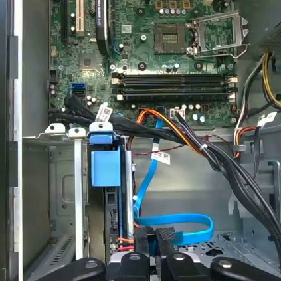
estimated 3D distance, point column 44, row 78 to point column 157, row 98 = 13.9 cm
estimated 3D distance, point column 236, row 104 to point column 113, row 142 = 21.8 cm
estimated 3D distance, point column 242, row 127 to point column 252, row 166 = 5.4 cm
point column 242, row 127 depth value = 32.8 cm
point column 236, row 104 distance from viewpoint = 35.2 cm
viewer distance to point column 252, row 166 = 29.8 cm
